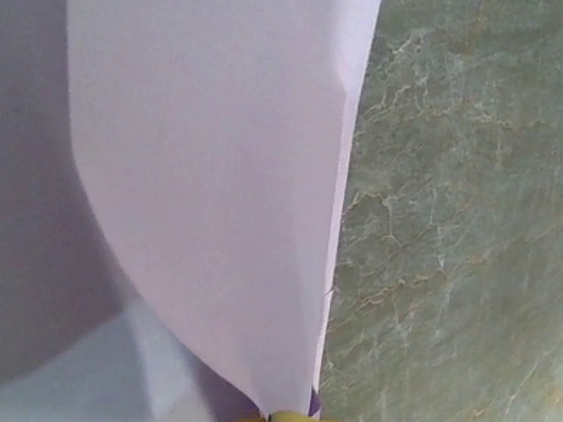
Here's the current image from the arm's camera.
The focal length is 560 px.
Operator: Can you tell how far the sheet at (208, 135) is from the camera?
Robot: I'd estimate 4.6 in.
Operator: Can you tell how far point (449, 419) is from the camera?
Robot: I'd estimate 10.0 in.
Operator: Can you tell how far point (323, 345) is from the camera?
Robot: I'd estimate 6.6 in.
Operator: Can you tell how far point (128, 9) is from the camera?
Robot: I'd estimate 3.9 in.
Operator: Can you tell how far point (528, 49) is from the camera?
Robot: I'd estimate 8.3 in.
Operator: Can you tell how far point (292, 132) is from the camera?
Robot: I'd estimate 5.3 in.
